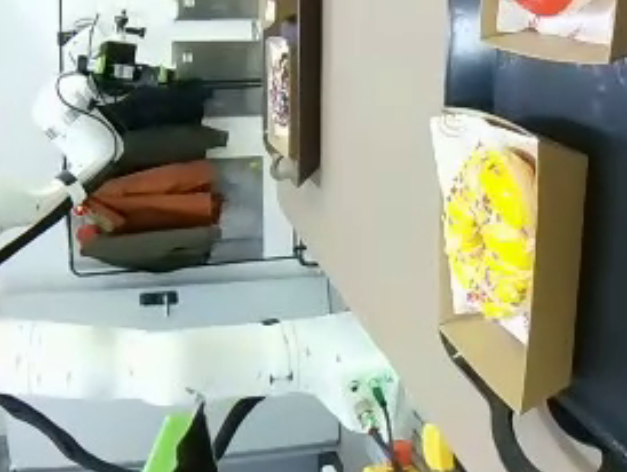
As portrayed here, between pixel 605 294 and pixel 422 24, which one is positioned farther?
pixel 422 24

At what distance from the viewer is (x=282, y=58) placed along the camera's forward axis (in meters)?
0.997

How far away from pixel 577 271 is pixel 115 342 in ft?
2.843

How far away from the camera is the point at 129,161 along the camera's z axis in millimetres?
4171

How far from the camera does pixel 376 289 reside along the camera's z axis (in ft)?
2.638

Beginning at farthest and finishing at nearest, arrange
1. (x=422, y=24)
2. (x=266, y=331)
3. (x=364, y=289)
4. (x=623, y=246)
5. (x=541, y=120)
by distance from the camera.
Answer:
(x=266, y=331) > (x=364, y=289) > (x=422, y=24) > (x=541, y=120) > (x=623, y=246)

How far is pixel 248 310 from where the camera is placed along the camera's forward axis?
465.3 centimetres

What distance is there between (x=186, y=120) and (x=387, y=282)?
376.3 cm

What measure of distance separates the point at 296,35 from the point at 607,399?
696 millimetres

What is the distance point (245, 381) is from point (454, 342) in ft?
2.336

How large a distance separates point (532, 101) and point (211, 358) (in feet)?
2.641

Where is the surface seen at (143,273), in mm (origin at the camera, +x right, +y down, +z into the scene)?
(-940, 210, 4499)

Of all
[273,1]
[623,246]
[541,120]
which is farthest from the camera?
[273,1]

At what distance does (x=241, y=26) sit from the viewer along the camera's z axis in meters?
4.561

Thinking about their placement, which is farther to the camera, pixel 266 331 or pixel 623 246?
pixel 266 331

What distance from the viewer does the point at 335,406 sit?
1215 millimetres

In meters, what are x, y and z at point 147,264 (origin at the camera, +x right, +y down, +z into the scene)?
(-0.862, 0.151, 4.243)

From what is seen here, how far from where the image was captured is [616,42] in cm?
31.3

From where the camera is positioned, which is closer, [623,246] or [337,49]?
[623,246]

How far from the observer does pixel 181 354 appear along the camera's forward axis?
3.792 feet

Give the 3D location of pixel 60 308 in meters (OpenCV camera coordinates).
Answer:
(-1.406, 0.403, 4.453)

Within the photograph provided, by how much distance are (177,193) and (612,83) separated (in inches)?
155.25

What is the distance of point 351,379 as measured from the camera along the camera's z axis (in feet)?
3.896
